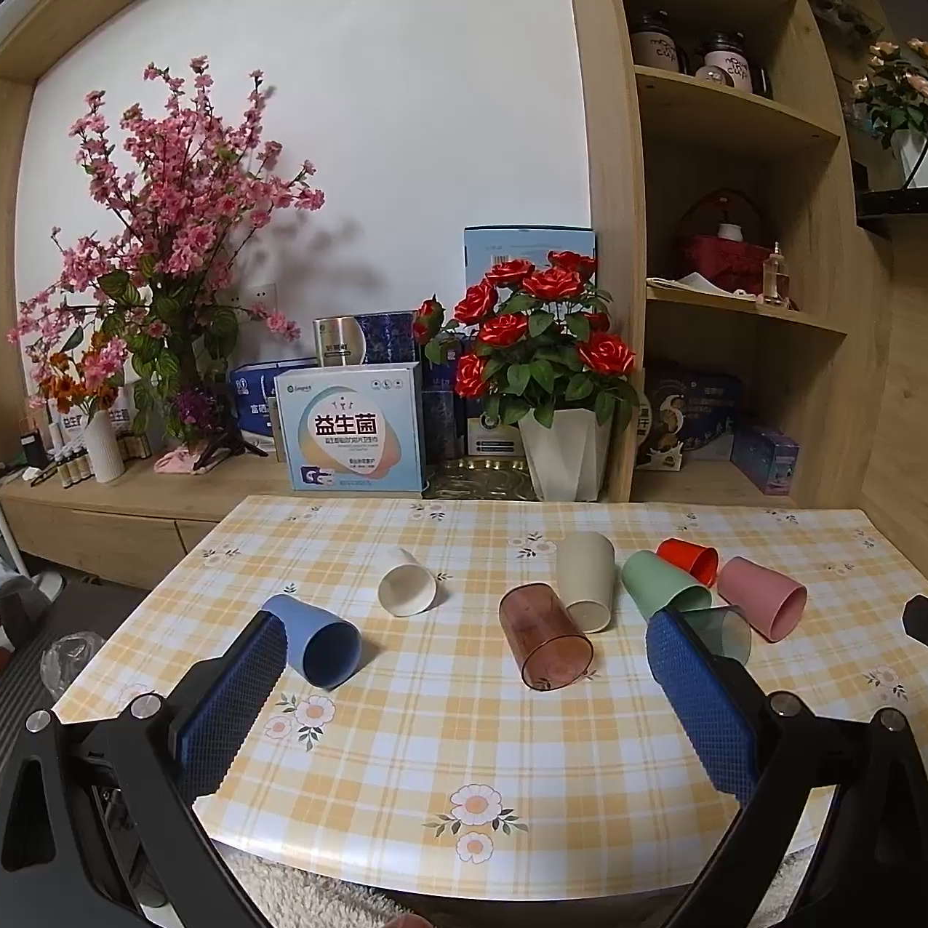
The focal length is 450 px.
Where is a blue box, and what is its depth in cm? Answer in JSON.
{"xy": [764, 454], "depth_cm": 78.7}
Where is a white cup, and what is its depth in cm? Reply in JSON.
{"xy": [408, 589], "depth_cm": 50.6}
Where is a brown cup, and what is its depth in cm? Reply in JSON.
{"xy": [549, 648], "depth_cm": 36.4}
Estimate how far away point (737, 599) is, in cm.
44.0
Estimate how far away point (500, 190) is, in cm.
84.3
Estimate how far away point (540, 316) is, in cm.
56.5
